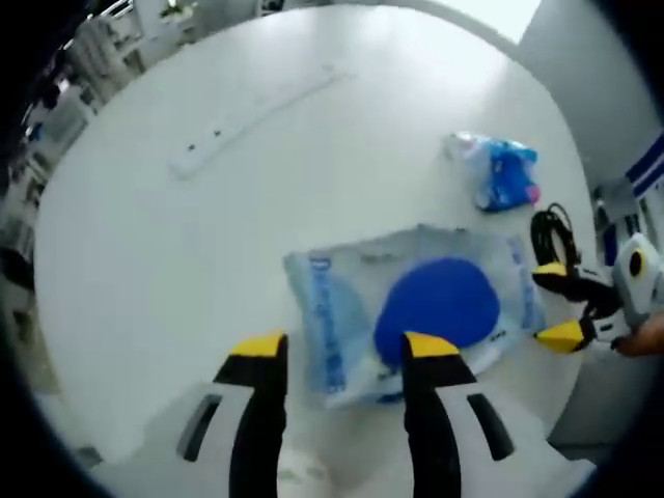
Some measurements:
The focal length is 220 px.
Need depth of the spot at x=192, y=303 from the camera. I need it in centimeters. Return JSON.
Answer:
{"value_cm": 13.6}
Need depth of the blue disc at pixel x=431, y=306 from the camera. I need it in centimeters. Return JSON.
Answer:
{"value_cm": 13.9}
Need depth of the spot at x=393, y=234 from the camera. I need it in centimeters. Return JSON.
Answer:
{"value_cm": 15.2}
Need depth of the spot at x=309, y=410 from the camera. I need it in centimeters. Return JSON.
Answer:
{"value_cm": 12.1}
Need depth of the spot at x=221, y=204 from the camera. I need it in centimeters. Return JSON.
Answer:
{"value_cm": 16.6}
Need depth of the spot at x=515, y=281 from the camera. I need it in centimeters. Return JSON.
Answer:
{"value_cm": 14.9}
